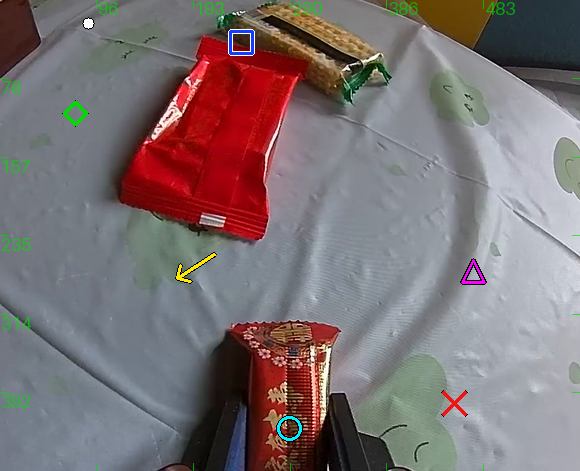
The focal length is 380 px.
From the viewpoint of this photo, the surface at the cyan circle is 9.9 centimeters away.
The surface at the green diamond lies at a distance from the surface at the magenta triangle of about 21.5 centimeters.
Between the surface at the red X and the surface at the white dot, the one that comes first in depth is the surface at the red X.
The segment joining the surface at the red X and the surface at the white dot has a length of 33.3 centimeters.
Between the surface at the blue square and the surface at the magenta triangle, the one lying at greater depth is the surface at the blue square.
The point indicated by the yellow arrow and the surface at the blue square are 16.6 centimeters apart.
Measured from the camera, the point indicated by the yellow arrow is 13.6 centimeters away.
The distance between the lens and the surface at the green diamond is 17.7 centimeters.
